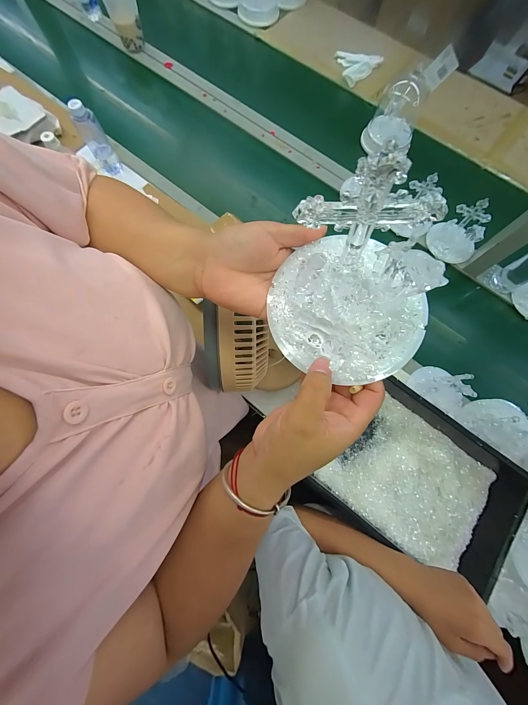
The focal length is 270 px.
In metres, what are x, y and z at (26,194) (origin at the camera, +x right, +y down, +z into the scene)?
(-0.177, -0.119, 0.200)

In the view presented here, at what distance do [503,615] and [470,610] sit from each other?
0.246 metres

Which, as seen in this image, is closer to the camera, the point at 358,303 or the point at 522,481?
the point at 358,303

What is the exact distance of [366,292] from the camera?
0.696 feet

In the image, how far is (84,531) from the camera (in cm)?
18.7

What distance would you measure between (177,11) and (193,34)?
0.272ft

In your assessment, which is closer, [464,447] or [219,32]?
[464,447]

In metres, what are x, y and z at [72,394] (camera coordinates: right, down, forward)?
(-0.123, 0.025, 0.183)

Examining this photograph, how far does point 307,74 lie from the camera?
3.099ft

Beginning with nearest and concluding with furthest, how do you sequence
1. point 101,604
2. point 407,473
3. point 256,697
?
1. point 101,604
2. point 407,473
3. point 256,697

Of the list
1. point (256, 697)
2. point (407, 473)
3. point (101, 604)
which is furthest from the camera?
point (256, 697)

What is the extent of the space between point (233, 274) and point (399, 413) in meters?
0.567

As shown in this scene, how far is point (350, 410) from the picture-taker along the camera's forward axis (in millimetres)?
216

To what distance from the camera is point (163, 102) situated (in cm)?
100.8

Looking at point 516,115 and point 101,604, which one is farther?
point 516,115

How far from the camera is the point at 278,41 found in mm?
992

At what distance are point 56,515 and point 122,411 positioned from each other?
6.7 cm

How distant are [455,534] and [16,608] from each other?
27.92 inches

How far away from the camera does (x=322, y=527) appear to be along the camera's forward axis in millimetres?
534

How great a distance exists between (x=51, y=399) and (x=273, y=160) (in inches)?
38.16

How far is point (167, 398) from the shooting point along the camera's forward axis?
247mm

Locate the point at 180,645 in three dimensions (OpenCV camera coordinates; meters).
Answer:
(-0.072, 0.252, 0.262)

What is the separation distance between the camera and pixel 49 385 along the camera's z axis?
173 millimetres
